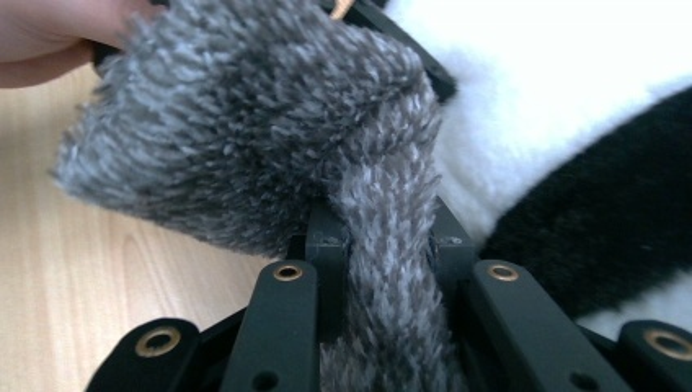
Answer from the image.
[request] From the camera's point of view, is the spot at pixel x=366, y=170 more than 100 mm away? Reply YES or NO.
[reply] NO
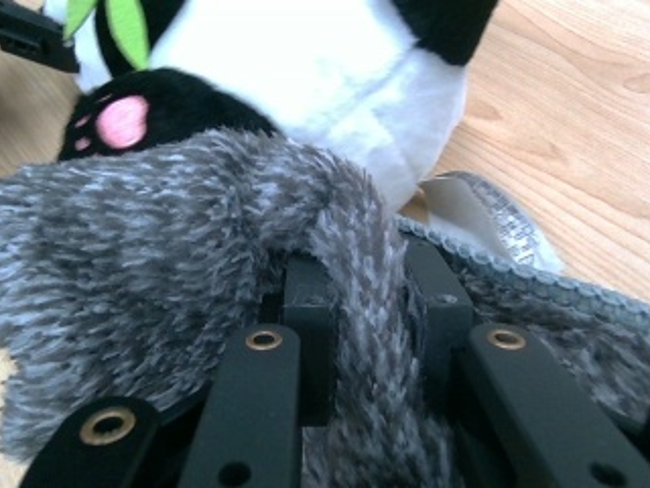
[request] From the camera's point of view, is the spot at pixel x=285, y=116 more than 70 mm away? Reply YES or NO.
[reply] YES
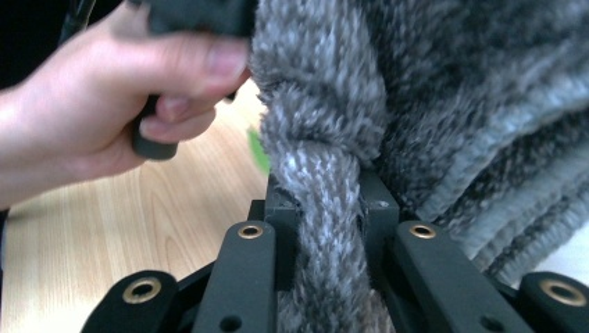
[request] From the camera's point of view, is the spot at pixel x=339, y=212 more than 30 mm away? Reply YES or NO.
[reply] YES
